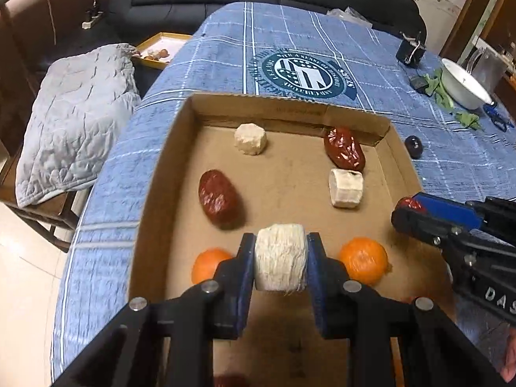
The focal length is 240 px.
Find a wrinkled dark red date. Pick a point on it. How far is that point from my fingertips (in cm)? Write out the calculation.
Where the fingertips would meet: at (279, 240), depth ~ 13.1 cm
Wrinkled dark red date: at (219, 196), depth ~ 15.3 cm
Forward = object depth - fingertip depth = 15.3 - 13.1 = 2.2 cm
Right of the fingertips ~ -3.8 cm
Down from the fingertips ~ -2.2 cm
Distance = sqrt(forward**2 + right**2 + down**2) = sqrt(2.2**2 + (-3.8)**2 + (-2.2)**2) = 4.9 cm
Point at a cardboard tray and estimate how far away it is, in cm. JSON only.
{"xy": [157, 181], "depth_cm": 14.3}
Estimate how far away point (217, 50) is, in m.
0.30
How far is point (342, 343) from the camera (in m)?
0.13
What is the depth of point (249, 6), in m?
0.42
